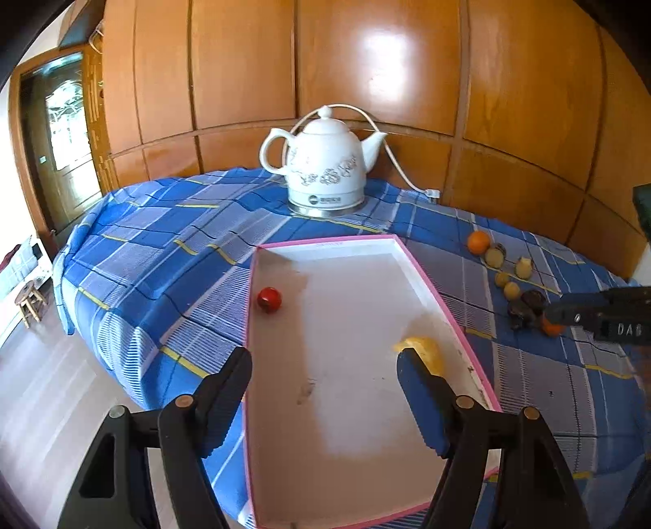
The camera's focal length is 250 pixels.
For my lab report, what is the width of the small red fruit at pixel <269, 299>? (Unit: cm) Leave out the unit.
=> 2.7
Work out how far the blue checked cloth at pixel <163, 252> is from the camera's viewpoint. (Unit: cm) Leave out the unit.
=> 33.6
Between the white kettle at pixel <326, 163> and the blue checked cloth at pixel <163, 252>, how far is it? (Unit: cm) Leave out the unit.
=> 30.1
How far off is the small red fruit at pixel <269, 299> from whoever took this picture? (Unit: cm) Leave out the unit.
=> 24.8
